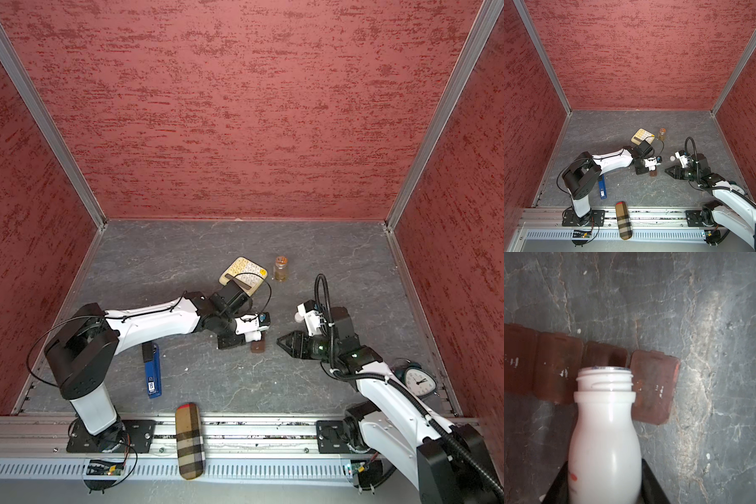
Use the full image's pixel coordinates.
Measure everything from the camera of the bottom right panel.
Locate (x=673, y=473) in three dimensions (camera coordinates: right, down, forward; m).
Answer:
(0.031, 0.066, 0.138)

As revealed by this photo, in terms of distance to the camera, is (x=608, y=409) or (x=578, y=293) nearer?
(x=608, y=409)

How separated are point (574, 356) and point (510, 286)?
7.5cm

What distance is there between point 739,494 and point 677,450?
0.176ft

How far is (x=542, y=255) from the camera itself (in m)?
0.11

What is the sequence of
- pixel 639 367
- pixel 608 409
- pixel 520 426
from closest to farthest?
pixel 608 409, pixel 639 367, pixel 520 426

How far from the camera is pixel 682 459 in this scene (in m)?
0.14

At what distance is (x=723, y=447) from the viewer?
138 millimetres

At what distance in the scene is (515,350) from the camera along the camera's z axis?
0.318 ft

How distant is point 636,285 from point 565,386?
0.08 meters

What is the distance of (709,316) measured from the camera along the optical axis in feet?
0.42

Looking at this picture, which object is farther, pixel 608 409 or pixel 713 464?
pixel 713 464

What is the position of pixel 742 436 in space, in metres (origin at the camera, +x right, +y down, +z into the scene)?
(0.078, 0.038, 0.138)

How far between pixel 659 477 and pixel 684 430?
39 millimetres

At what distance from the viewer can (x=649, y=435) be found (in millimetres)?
133

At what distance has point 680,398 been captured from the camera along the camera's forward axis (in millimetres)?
132

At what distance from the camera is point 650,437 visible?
13.3cm
